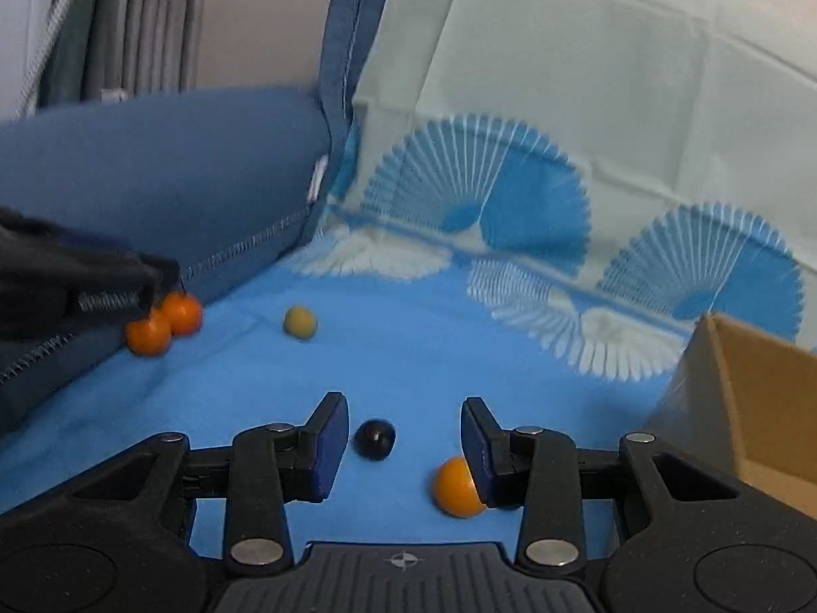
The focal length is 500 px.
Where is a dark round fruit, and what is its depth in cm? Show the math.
Location: (373, 438)
Endpoints: (365, 458), (384, 419)
Size in the image = √((384 - 365)² + (458 - 419)²) = 43 px
True size ≈ 3.0 cm
Depth = focal length × true size / size in the image = 500 × 3.0 / 43 = 34.9 cm
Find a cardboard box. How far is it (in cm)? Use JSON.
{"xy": [813, 417], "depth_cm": 28.6}
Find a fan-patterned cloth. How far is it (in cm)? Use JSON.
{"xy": [412, 362], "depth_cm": 42.6}
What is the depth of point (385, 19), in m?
0.580
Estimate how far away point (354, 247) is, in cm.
61.0
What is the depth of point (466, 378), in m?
0.419
